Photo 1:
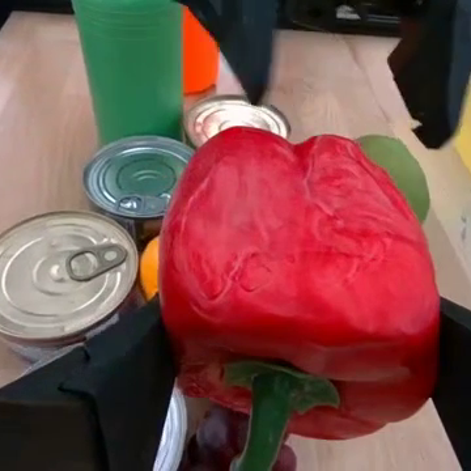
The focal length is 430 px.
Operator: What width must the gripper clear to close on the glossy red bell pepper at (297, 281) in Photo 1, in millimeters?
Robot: The glossy red bell pepper at (297, 281) in Photo 1: about 57 mm.
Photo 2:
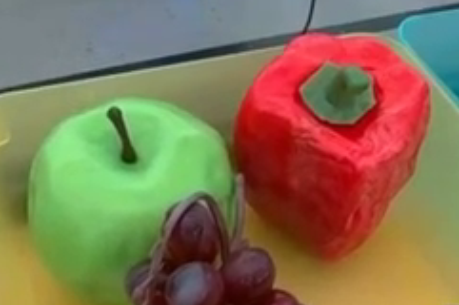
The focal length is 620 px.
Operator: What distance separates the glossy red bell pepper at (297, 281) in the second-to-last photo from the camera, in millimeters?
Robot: I'd say 82 mm.
